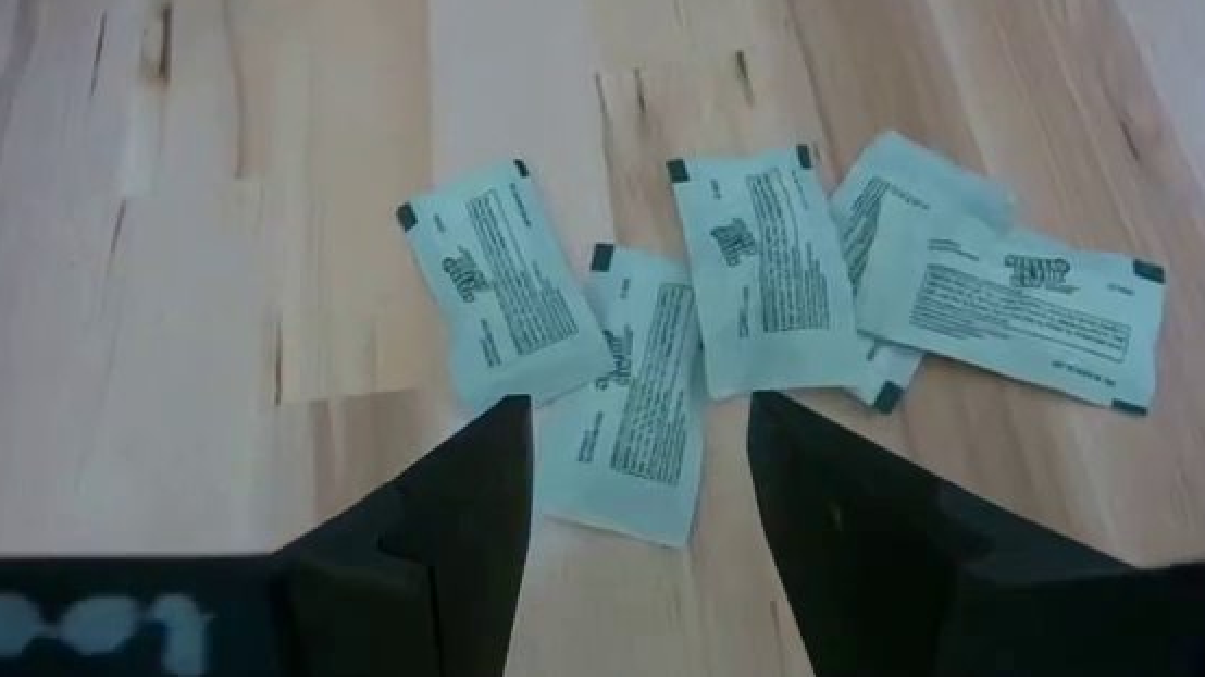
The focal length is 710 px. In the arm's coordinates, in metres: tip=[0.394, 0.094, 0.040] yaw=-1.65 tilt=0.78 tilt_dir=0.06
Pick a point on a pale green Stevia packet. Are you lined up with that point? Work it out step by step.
Pale green Stevia packet: at (625, 427)
Spot straight below the gripper: (659, 473)
Offset right in the picture: about -0.007 m
Offset up in the picture: about 0.009 m
Picture right, in the arm's axes = (cos(yaw), sin(yaw)) = (cos(-1.65), sin(-1.65)) = (-0.079, -0.997)
Picture up, in the arm's axes = (-sin(yaw), cos(yaw)) = (0.997, -0.079)
Move = offset right * picture right + offset up * picture up = -0.007 * (-0.079, -0.997) + 0.009 * (0.997, -0.079) = (0.010, 0.006) m
Goal = tip + move = (0.394, 0.094) + (0.010, 0.006) = (0.404, 0.100) m
Distance to move = sqrt(0.010^2 + 0.006^2) = 0.012 m
Lined up (within 0.02 m)? 0.012 < 0.02, so yes
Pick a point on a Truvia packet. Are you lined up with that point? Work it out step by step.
Truvia packet: at (527, 349)
Spot straight below the gripper: (659, 473)
Offset right in the picture: about -0.028 m
Offset up in the picture: about 0.028 m
Picture right, in the arm's axes = (cos(yaw), sin(yaw)) = (cos(-1.65), sin(-1.65)) = (-0.079, -0.997)
Picture up, in the arm's axes = (-sin(yaw), cos(yaw)) = (0.997, -0.079)
Move = offset right * picture right + offset up * picture up = -0.028 * (-0.079, -0.997) + 0.028 * (0.997, -0.079) = (0.030, 0.026) m
Goal = tip + move = (0.394, 0.094) + (0.030, 0.026) = (0.424, 0.120) m
Distance to move = sqrt(0.030^2 + 0.026^2) = 0.040 m
Lined up (within 0.02 m)? 0.040 >= 0.02, so no
